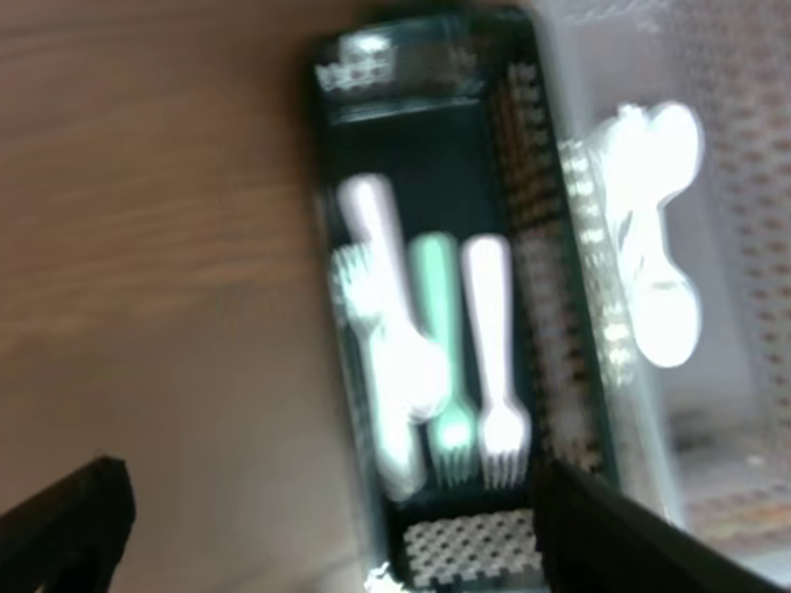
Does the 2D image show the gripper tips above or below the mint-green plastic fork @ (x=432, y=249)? below
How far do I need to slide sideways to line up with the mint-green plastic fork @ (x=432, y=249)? right by 0.070 meters
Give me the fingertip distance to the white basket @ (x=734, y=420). 0.362 meters
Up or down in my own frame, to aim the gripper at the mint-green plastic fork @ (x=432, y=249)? down
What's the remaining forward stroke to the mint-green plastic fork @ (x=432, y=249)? 0.252 meters
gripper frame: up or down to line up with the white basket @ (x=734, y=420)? down
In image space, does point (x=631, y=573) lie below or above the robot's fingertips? below
